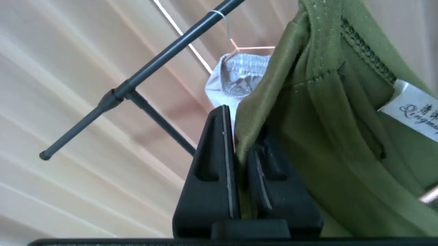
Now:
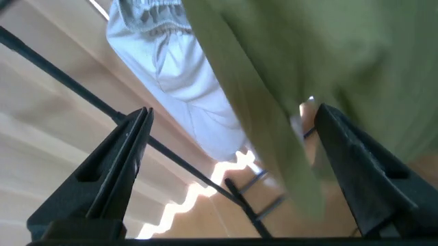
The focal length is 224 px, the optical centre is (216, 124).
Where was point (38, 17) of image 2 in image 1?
[159, 68]
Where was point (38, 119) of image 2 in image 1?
[144, 141]
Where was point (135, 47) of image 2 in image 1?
[227, 101]
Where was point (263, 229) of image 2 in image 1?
out of view
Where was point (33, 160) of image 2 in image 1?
[135, 171]
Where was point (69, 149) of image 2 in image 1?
[161, 167]
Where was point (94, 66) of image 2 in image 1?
[192, 105]
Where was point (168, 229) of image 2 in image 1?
out of view
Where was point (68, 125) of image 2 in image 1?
[163, 148]
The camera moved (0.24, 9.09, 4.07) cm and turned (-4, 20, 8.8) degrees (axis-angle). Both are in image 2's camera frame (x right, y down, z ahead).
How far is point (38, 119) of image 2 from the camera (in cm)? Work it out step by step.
Same point in image 1: (144, 141)
Lens distortion: small
With the camera's turn undone = (144, 141) rotated by (4, -20, -8.8) degrees = (46, 147)
Shift in y = 147 - 119 = 28 px
Pixels from centre = 147 - 124 = 23 px
Depth = (focal length * move down - pixels from centre * move ahead) / shift = (224 * 9.09 - 23 * 4.07) / 28 = (2036.16 - 93.61) / 28 = 1942.55 / 28 = 69.4 cm
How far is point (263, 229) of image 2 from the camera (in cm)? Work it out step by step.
Same point in image 1: out of view, so can't triangulate
Depth by eye ~ 103.3 cm
